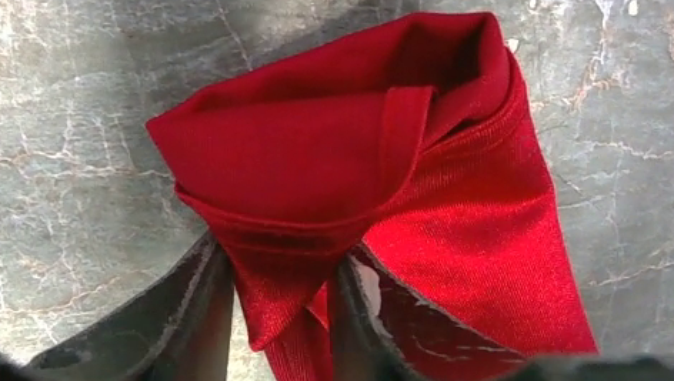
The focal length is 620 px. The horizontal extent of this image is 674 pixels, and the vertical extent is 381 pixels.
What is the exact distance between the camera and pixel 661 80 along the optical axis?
6.49 inches

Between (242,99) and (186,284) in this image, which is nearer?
(186,284)

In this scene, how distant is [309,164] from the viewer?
0.367 ft

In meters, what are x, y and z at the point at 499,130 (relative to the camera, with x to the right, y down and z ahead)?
(0.034, -0.013, 0.134)

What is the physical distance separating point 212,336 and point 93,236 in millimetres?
53

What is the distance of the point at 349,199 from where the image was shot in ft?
0.363

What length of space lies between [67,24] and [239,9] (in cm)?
3.4

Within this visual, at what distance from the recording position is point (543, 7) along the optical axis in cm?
14.4

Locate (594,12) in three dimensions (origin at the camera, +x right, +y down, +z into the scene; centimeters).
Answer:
(6.1, -4.2, 14.9)

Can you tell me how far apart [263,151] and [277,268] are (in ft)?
0.076

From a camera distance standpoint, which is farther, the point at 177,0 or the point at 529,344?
the point at 529,344

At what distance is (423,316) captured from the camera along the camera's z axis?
0.093 m

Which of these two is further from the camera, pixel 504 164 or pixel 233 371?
pixel 233 371

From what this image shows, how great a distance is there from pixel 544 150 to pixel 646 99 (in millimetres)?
30

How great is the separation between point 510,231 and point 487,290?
1.6 centimetres

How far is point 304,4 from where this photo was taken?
0.128m

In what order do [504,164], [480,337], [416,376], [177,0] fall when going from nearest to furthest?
[416,376]
[480,337]
[177,0]
[504,164]

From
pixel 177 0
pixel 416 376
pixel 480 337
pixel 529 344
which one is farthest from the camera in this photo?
pixel 529 344

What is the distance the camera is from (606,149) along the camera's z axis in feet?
0.560

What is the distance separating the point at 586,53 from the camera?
154 millimetres

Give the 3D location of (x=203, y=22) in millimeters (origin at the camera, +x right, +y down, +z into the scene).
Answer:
(-28, -35, 124)

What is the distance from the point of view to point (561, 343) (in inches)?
6.96

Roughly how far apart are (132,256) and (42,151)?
3.3 cm
